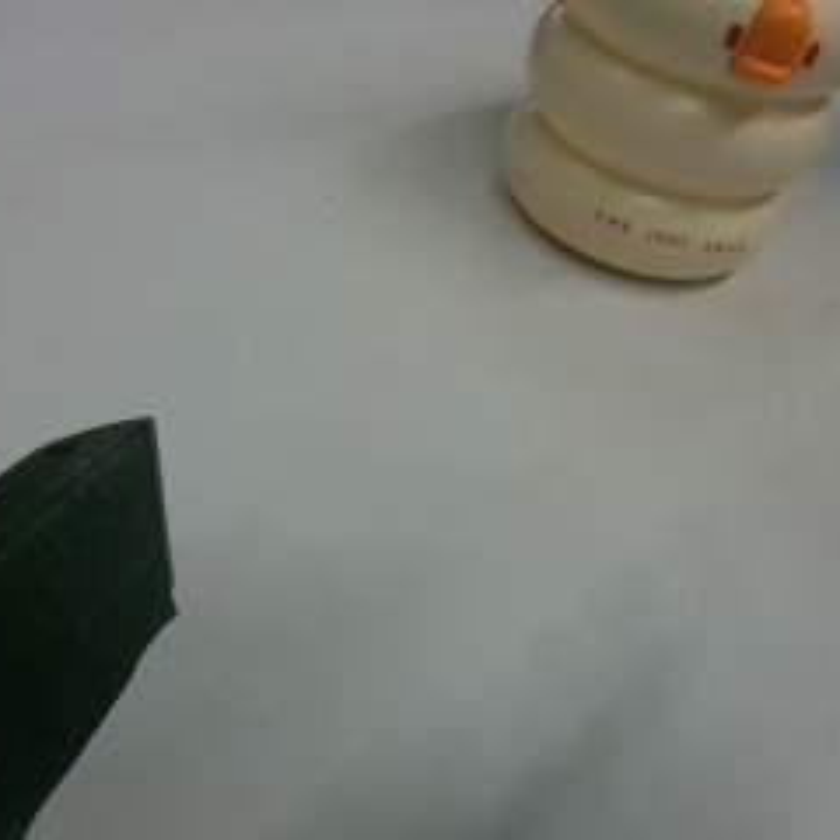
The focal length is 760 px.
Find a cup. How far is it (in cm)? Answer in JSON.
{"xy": [680, 134], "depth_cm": 21.7}
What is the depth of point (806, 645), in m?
0.175
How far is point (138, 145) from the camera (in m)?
0.254
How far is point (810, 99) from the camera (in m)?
0.221
